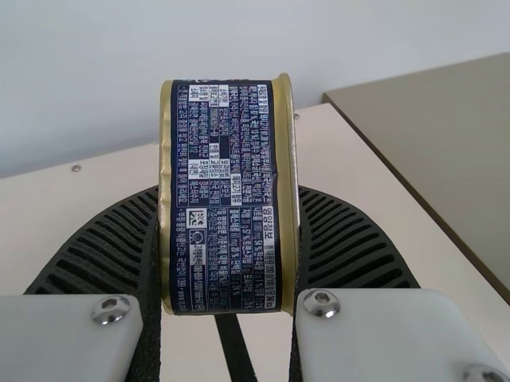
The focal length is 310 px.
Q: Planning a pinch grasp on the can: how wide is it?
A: The can: about 45 millimeters.
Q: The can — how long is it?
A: That's around 77 millimeters.
